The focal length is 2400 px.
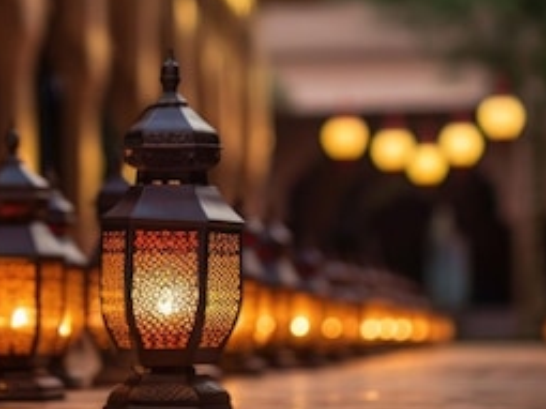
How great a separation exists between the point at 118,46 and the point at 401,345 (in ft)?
21.0

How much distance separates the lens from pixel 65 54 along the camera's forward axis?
1103 inches

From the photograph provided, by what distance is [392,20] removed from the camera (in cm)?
4767

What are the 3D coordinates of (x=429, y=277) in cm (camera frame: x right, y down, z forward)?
(436, 203, 6734)

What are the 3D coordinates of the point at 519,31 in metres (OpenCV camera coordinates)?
(4.63, -3.27, 45.42)

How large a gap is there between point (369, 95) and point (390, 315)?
72.6 feet

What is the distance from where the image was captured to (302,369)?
64.0ft

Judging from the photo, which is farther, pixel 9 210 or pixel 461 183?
pixel 461 183

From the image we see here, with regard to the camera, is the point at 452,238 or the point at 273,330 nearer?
the point at 273,330

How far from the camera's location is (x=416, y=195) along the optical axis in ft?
206

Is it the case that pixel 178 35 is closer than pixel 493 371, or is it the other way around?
pixel 493 371

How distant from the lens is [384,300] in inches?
1258

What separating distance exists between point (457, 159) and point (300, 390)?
29325 mm

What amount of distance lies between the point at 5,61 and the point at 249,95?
2277 centimetres

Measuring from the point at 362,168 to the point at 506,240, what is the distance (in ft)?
14.9

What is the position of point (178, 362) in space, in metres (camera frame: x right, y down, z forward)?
(-0.35, 0.58, 8.87)

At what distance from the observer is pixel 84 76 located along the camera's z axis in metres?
28.0

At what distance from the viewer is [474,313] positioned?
56.6 meters

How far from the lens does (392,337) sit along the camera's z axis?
109 feet

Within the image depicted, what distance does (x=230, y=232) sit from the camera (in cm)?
897

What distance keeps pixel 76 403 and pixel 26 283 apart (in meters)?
0.57

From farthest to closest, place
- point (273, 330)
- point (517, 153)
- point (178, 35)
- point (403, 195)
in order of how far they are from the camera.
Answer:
point (403, 195), point (517, 153), point (178, 35), point (273, 330)

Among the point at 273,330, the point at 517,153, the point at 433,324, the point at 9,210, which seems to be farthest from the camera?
the point at 517,153
